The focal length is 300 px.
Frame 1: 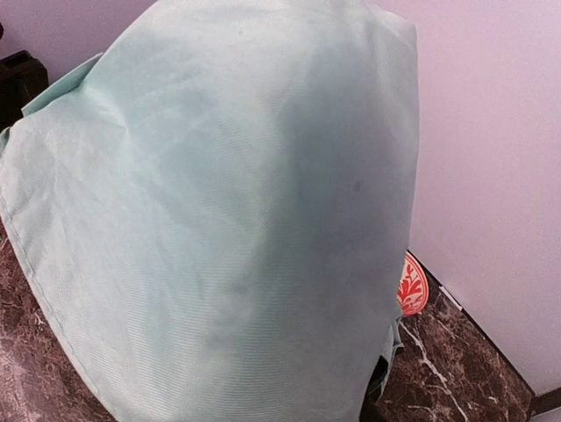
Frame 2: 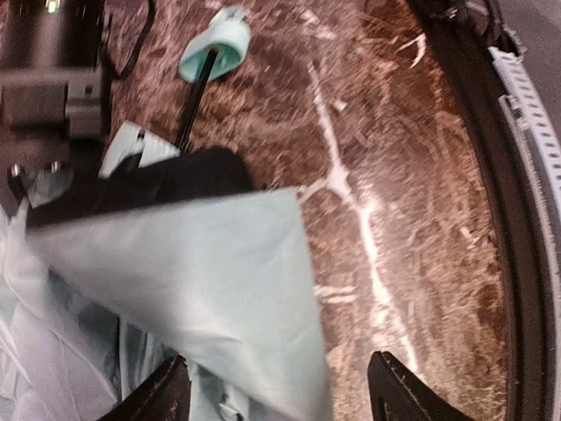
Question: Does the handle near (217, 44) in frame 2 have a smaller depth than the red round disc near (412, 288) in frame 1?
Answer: Yes

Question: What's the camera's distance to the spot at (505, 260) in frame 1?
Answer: About 15.3 inches

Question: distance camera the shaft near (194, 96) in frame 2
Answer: About 7.5 inches

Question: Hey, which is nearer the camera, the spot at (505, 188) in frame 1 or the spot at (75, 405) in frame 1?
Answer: The spot at (75, 405) in frame 1

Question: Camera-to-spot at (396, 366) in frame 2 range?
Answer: About 3.0 inches

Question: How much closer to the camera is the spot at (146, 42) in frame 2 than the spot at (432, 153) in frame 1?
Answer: 8.6 inches

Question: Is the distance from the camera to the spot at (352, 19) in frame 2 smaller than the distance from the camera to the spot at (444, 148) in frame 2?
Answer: No

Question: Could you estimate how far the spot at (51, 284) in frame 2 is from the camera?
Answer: About 5.6 inches

